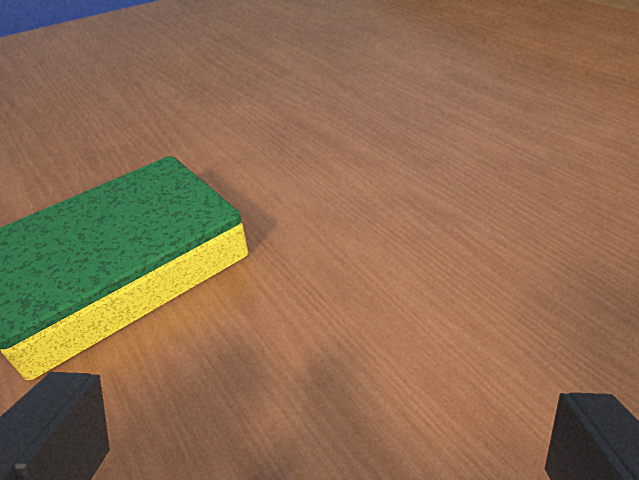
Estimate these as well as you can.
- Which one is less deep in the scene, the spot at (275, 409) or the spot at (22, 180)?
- the spot at (275, 409)
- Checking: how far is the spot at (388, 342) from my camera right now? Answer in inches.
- 7.5 in
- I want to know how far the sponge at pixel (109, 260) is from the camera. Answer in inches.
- 7.7 in
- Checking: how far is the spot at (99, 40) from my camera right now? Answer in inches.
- 18.0 in
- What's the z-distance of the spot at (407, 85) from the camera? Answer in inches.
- 14.1 in
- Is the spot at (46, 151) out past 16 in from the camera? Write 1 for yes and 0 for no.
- 0
